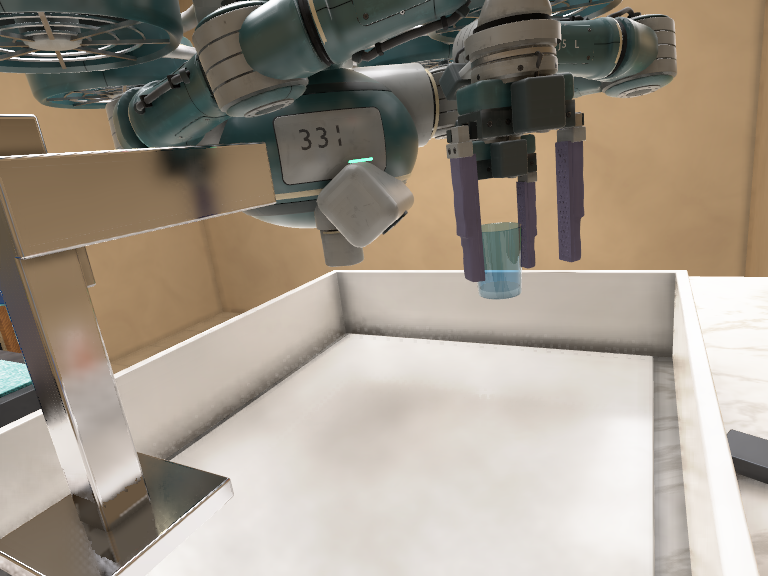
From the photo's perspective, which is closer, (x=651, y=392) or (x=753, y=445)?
(x=753, y=445)

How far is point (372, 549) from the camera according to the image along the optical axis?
420 millimetres

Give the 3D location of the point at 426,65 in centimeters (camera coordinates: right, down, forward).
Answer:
(7.5, -39.1, 85.3)

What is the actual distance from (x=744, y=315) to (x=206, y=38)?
908 mm

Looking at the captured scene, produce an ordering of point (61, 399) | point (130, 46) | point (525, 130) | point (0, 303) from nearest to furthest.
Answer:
point (61, 399) < point (0, 303) < point (525, 130) < point (130, 46)

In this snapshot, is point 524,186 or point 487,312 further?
point 487,312

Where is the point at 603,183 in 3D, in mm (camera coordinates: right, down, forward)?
(1214, -578, 2683)

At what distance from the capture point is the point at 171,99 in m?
0.466

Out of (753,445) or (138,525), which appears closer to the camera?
(138,525)

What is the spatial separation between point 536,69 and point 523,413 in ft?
1.331

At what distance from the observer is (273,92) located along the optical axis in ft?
1.314

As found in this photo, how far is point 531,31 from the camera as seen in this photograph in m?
0.331

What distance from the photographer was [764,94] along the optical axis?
2.152m

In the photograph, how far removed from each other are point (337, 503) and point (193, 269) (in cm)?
400.4

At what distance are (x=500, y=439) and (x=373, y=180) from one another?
0.323 meters

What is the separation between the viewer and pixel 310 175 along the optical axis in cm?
54.8

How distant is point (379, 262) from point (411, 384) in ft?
9.249

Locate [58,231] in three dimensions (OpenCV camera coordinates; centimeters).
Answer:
(-17.0, -3.0, 25.4)

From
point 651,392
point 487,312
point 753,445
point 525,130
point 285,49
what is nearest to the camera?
point 525,130

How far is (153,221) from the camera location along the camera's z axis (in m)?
0.303

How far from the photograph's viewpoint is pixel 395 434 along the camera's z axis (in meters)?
0.587

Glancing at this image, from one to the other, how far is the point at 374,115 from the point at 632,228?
8.323ft

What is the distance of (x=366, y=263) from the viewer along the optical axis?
11.685 feet
